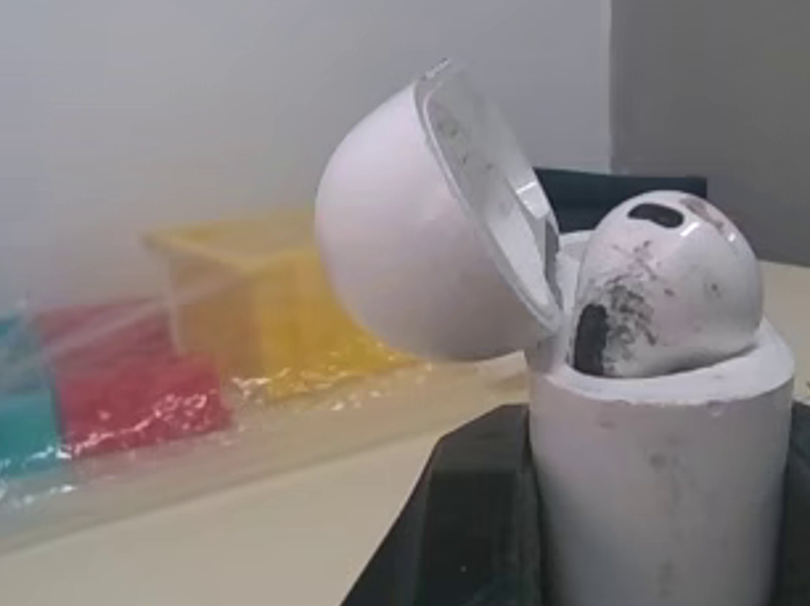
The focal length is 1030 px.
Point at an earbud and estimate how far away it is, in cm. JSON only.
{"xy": [668, 281], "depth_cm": 7.4}
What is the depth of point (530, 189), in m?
0.083
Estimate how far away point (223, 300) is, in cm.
51.3
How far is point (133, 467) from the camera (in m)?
0.445
